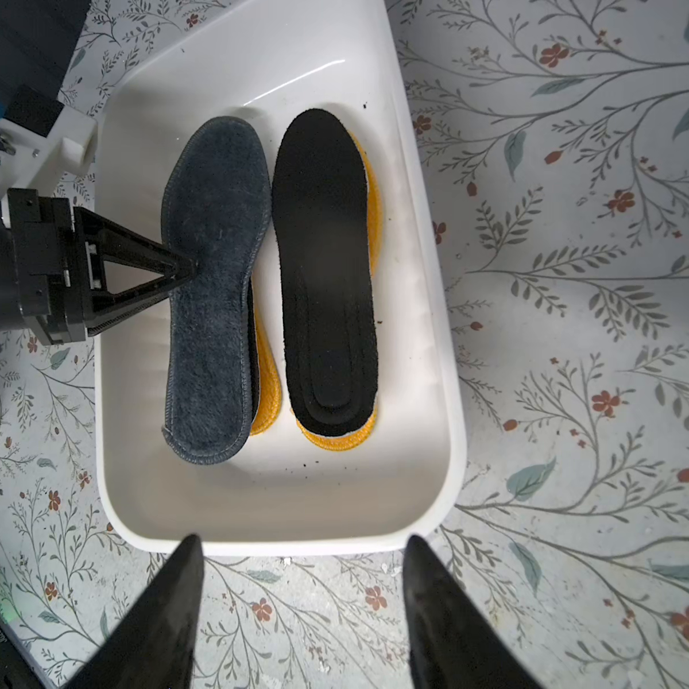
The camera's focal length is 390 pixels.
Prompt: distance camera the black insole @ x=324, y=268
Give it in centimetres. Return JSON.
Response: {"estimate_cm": 27.6}

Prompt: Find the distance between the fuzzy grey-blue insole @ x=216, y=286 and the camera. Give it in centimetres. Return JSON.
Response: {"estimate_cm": 30.0}

